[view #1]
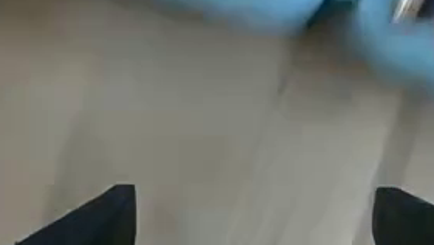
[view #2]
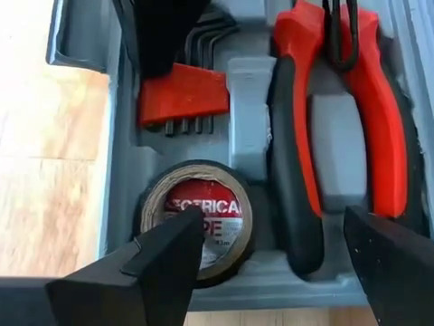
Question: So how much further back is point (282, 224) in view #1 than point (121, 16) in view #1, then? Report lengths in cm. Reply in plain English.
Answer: Point (282, 224) in view #1 is more remote from the camera than point (121, 16) in view #1 by 2.7cm.

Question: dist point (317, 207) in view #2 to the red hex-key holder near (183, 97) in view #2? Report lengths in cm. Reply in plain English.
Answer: In the real scene, point (317, 207) in view #2 and the red hex-key holder near (183, 97) in view #2 are separated by 6.3cm, point to point.

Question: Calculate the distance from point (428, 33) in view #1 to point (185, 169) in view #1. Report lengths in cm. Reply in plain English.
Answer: The direct distance between point (428, 33) in view #1 and point (185, 169) in view #1 works out to 6.9cm.

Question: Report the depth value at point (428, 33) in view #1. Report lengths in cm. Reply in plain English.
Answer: The distance from the camera to point (428, 33) in view #1 is 12.5cm.

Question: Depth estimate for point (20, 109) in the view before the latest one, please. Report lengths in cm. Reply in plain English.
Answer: Point (20, 109) in the view before the latest one appears at a camera distance of 10.7cm.

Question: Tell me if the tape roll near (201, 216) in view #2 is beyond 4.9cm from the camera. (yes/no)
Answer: yes

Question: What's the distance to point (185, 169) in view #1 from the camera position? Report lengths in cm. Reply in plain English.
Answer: Looking through the camera, point (185, 169) in view #1 is about 12.4cm away.

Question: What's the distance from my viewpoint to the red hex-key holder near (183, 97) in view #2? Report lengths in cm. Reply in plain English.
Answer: In camera coordinates, the red hex-key holder near (183, 97) in view #2 has a depth of 11.3cm.

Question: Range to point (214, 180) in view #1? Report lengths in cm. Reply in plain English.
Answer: In camera coordinates, point (214, 180) in view #1 has a depth of 12.8cm.

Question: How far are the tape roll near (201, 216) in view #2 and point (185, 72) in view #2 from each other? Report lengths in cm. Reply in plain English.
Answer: A string stretched from the tape roll near (201, 216) in view #2 to point (185, 72) in view #2 would measure 5.6cm.

